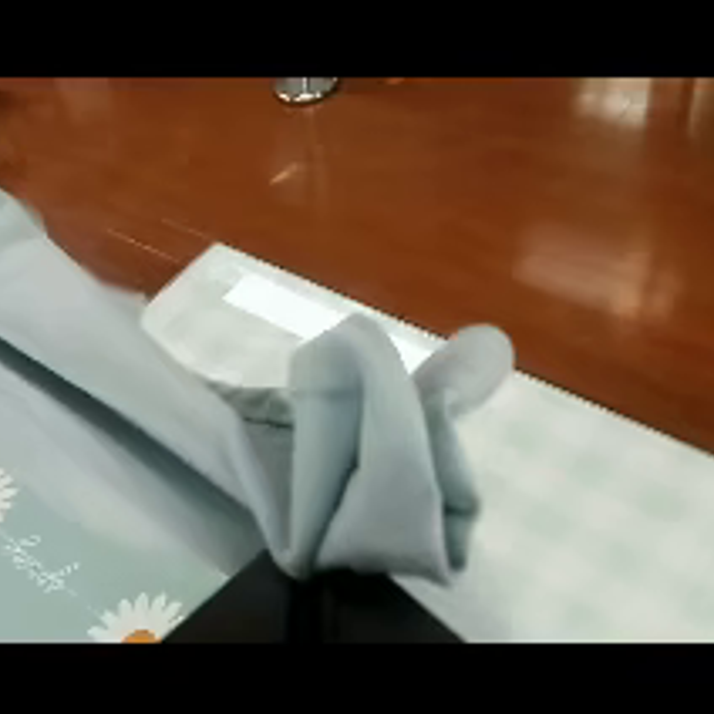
How much more depth does the spot at pixel (173, 328) have than the spot at pixel (496, 503)?
a: 2.9 inches
b: 8.3 inches
c: 4.9 inches

b

Where along the depth axis is the spot at pixel (486, 466), counting from the camera?
a: 32.0 inches
b: 14.6 inches

a

How far off is the spot at pixel (193, 304) from whoever took this picture?
a: 15.9 inches
b: 25.2 inches
c: 10.0 inches
d: 40.1 inches

d

